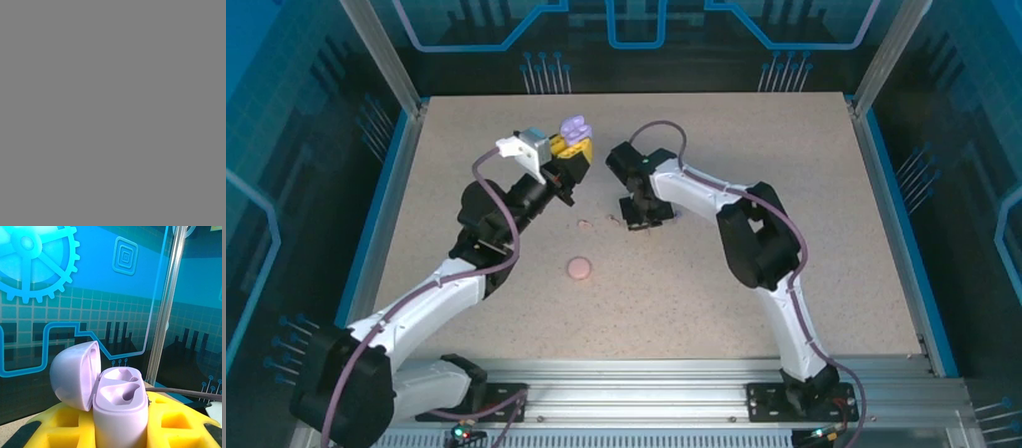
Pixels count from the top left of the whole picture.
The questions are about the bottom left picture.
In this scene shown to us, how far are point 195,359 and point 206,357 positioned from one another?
0.05 metres

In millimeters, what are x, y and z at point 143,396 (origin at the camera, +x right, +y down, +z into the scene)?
(12, 22, 65)

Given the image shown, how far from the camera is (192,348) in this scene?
0.77 meters

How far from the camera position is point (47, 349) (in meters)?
0.55

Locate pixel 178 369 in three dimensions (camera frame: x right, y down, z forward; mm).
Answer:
(317, 152, 827)

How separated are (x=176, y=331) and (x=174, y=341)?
1.88 inches

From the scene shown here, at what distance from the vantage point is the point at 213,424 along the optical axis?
5.9 cm

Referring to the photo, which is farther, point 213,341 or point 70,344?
point 213,341

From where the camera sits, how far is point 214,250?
68.2 cm

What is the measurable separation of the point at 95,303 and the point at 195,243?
1.665 ft

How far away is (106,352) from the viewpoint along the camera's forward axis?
2.341 feet

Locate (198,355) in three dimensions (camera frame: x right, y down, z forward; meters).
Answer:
(0.375, 0.080, 0.751)

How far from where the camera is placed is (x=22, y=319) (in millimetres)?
486

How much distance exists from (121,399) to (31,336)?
0.50 m

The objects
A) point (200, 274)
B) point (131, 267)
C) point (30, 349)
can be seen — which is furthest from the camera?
point (200, 274)

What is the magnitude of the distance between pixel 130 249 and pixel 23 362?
0.52m

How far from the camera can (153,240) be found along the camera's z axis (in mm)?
712

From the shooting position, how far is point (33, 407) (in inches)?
22.44

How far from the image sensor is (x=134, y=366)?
2.779ft

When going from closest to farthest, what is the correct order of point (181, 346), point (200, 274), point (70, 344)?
point (70, 344) → point (200, 274) → point (181, 346)

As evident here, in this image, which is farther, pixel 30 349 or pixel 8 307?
pixel 30 349

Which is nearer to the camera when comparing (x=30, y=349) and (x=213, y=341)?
(x=30, y=349)

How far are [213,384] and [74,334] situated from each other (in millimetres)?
584
